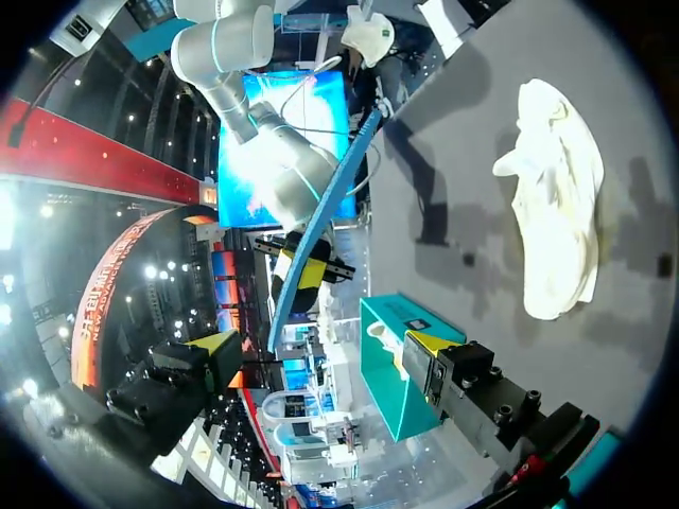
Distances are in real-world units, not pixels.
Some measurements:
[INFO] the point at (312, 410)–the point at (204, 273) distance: 5.40 m
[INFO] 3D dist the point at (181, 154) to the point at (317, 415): 8.34 m
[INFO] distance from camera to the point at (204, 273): 6.48 m
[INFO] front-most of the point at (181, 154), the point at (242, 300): the point at (181, 154)
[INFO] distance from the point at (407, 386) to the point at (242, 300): 7.16 m
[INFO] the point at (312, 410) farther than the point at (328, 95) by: 3.06 m
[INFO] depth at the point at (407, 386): 0.38 m
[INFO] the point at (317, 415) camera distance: 4.98 m
